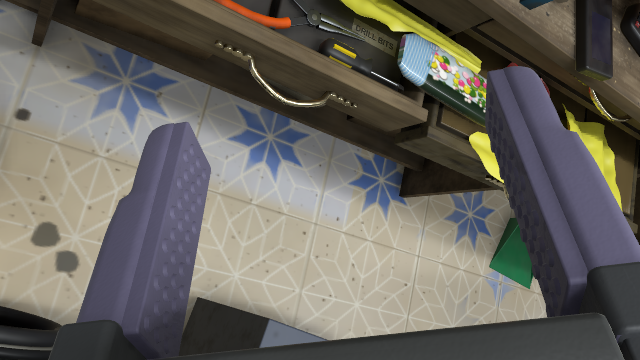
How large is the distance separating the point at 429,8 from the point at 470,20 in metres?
0.05

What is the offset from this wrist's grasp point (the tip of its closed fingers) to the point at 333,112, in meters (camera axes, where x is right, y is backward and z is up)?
(0.028, -1.165, 0.148)

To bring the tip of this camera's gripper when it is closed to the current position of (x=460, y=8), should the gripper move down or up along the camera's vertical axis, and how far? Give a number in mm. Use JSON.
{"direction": "up", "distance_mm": 180}

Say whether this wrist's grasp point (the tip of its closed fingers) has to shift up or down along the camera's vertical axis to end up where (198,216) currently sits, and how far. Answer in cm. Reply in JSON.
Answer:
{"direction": "down", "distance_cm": 2.2}

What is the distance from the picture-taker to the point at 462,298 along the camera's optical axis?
157.3 cm

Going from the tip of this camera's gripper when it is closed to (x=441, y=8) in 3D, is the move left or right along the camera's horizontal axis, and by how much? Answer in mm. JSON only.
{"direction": "right", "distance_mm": 135}

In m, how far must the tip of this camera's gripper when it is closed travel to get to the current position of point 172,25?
0.47

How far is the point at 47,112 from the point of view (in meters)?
1.04

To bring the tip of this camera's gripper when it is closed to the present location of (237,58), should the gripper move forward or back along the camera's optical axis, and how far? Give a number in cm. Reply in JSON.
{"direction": "forward", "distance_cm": 46.8}

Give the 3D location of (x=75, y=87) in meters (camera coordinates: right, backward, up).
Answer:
(-0.486, -1.072, 0.184)

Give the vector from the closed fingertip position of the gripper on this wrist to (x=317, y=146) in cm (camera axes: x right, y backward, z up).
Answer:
(-1.1, -122.7, 7.1)

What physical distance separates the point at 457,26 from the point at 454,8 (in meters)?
0.04

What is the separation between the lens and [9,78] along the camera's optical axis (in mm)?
1013

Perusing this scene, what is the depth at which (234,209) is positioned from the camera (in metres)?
1.23

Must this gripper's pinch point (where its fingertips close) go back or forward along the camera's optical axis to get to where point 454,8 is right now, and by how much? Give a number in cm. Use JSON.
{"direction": "forward", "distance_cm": 48.2}

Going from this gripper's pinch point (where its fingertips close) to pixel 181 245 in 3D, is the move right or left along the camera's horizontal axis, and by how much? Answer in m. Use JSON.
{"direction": "left", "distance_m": 0.033}

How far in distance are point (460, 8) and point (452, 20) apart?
2.7cm

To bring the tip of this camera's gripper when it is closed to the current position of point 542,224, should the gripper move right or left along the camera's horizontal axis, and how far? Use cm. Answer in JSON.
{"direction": "right", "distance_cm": 3.3}

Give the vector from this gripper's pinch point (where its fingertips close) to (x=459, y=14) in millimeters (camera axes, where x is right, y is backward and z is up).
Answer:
(156, -491, 177)

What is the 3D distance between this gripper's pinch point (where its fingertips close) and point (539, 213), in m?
0.05
